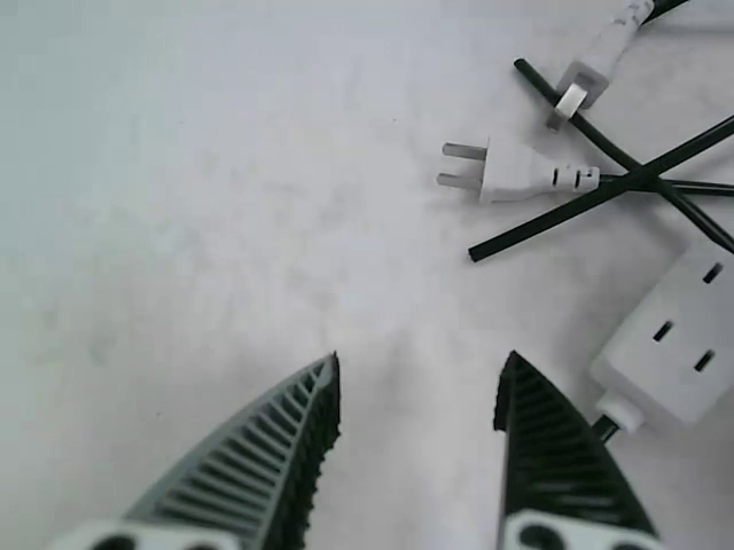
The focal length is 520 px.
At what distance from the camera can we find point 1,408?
19.7 cm

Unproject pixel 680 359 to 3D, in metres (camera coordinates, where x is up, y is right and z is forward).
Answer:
(-0.023, 0.084, 0.139)

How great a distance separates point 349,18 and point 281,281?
12.7cm

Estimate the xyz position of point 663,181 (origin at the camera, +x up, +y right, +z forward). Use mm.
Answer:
(30, 97, 170)

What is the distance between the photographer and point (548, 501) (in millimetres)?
83

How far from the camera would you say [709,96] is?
7.38 inches

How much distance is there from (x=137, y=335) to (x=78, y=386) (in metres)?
0.028

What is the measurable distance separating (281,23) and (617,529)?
0.783 ft

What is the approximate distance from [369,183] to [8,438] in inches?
6.50

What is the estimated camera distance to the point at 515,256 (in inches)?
7.08

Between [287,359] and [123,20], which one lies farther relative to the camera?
[123,20]

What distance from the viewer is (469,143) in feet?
0.655

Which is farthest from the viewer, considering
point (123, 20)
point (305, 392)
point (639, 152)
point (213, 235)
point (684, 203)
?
point (123, 20)

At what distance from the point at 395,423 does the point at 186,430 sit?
73 mm

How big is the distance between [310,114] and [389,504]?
154 mm

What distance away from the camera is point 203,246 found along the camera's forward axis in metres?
0.205

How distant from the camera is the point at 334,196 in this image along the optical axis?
0.202m

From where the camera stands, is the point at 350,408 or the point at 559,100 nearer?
the point at 350,408

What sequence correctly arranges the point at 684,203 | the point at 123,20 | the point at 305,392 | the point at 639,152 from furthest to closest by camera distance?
the point at 123,20
the point at 639,152
the point at 684,203
the point at 305,392

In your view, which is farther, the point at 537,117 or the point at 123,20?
the point at 123,20

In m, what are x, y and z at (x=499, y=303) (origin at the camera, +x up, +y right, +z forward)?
(-0.010, 0.045, 0.175)

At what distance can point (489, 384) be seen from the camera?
166 mm

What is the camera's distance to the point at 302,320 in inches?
7.33
